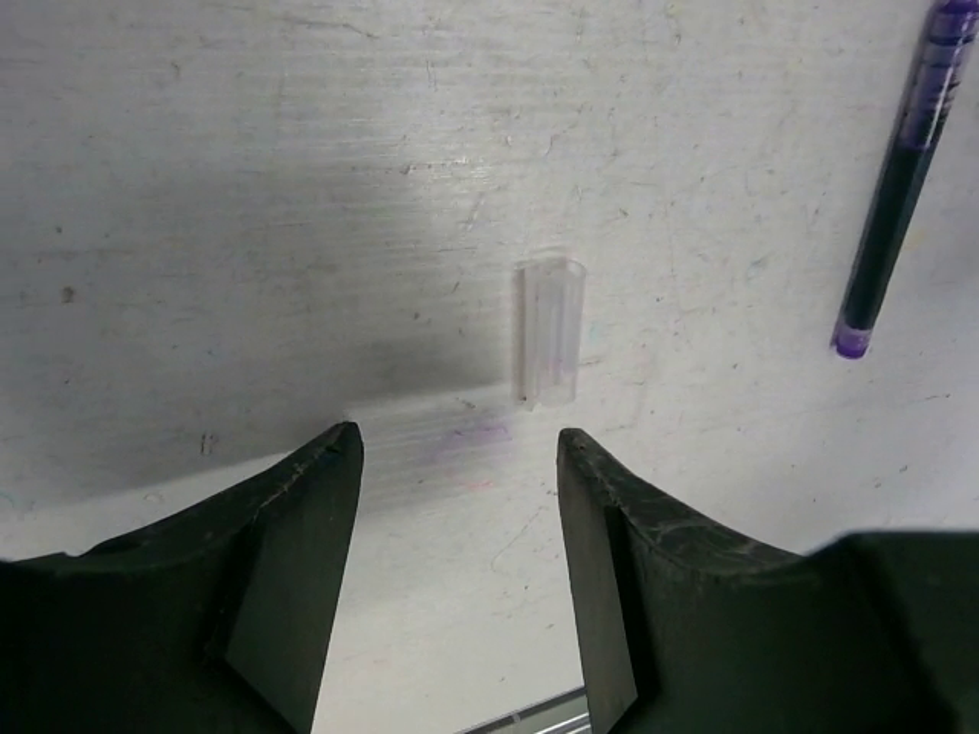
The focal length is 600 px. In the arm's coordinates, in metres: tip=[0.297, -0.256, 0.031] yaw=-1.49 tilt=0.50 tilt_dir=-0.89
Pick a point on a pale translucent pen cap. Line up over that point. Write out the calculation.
Pale translucent pen cap: at (549, 331)
Where the gripper would land: (434, 405)
Gap right in the picture ≈ 0.033 m
Gap up in the picture ≈ 0.017 m
Picture right, in the arm's axes = (cos(yaw), sin(yaw)) = (cos(-1.49), sin(-1.49)) = (0.081, -0.997)
Picture up, in the arm's axes = (-sin(yaw), cos(yaw)) = (0.997, 0.081)
Move = gap right × picture right + gap up × picture up = 0.033 × (0.081, -0.997) + 0.017 × (0.997, 0.081) = (0.020, -0.032) m
New position = tip + move = (0.297, -0.256) + (0.020, -0.032) = (0.317, -0.288) m
Length of the move = √(0.020² + (-0.032)²) = 0.038 m
Lined up before moving (within 0.02 m)? 0.038 ≥ 0.02, so no
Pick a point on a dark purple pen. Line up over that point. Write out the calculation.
Dark purple pen: at (901, 175)
Where the gripper would land: (434, 405)
Gap right in the picture ≈ 0.140 m
Gap up in the picture ≈ 0.048 m
Picture right, in the arm's axes = (cos(yaw), sin(yaw)) = (cos(-1.49), sin(-1.49)) = (0.081, -0.997)
Picture up, in the arm's axes = (-sin(yaw), cos(yaw)) = (0.997, 0.081)
Move = gap right × picture right + gap up × picture up = 0.140 × (0.081, -0.997) + 0.048 × (0.997, 0.081) = (0.059, -0.136) m
New position = tip + move = (0.297, -0.256) + (0.059, -0.136) = (0.356, -0.392) m
Length of the move = √(0.059² + (-0.136)²) = 0.148 m
Lined up before moving (within 0.02 m)? 0.148 ≥ 0.02, so no
